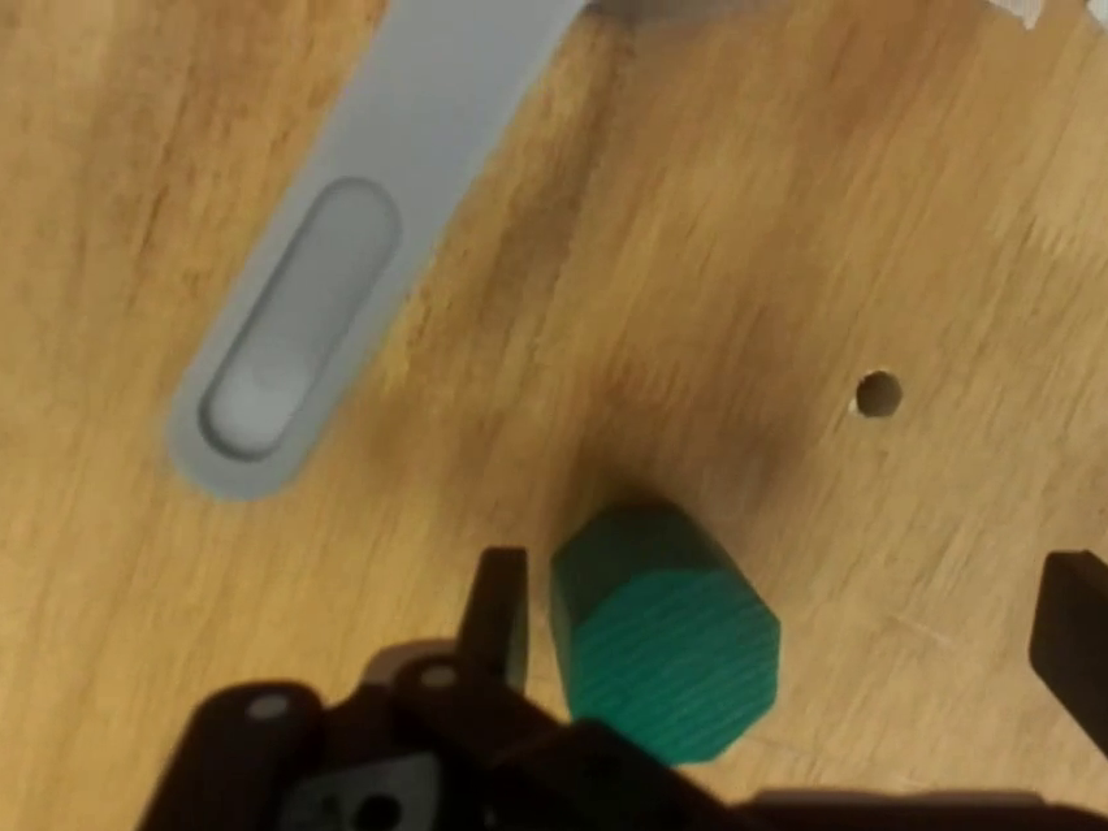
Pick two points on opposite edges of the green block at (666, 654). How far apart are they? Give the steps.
Real size: about 5.0 cm
Edge pixels: (566, 542), (740, 736)
Apparent size = sqrt((740 - 566)^2 + (736 - 542)^2) = 261 px
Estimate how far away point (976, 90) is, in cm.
18.3
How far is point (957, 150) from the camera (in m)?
0.185
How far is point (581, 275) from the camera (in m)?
0.182
